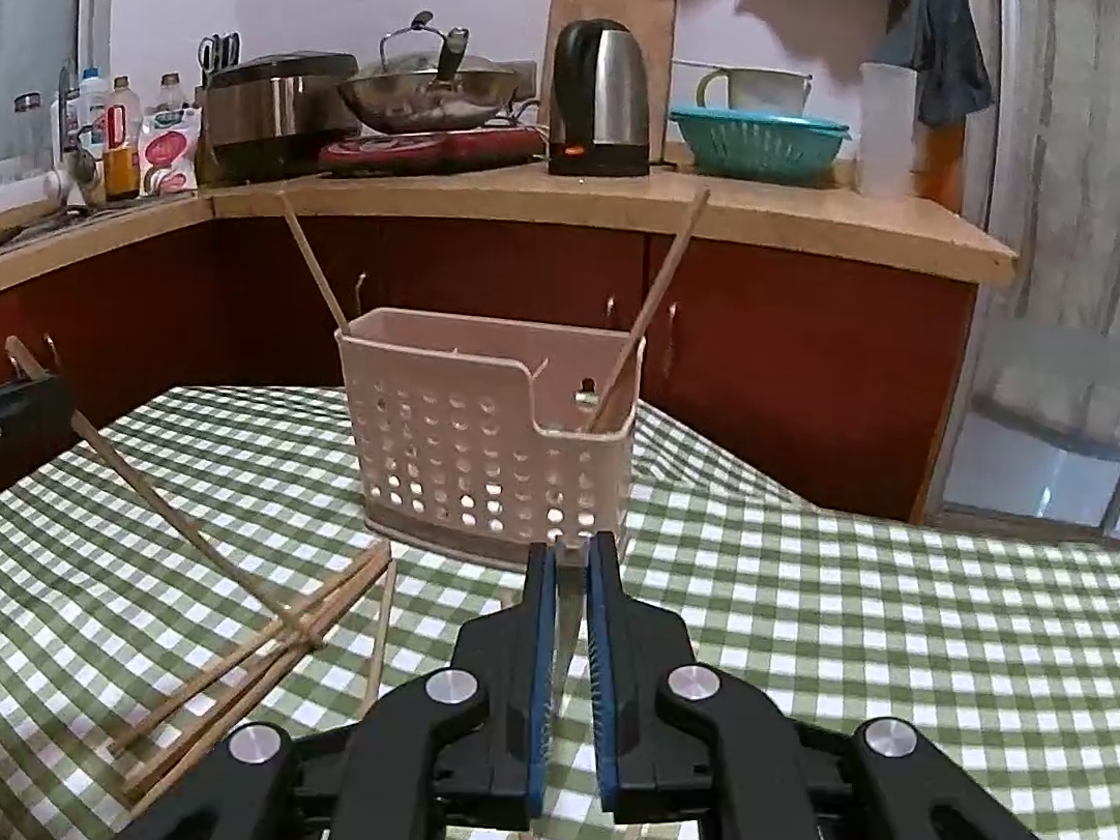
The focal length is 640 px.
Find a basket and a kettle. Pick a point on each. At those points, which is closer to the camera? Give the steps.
Basket: pixel (478, 456), depth ≈ 37.5 cm
Kettle: pixel (599, 86), depth ≈ 78.8 cm
Compare the depths: 37.5 < 78.8
Closer: basket
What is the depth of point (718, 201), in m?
0.665
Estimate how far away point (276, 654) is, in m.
0.315
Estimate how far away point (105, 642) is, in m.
0.305
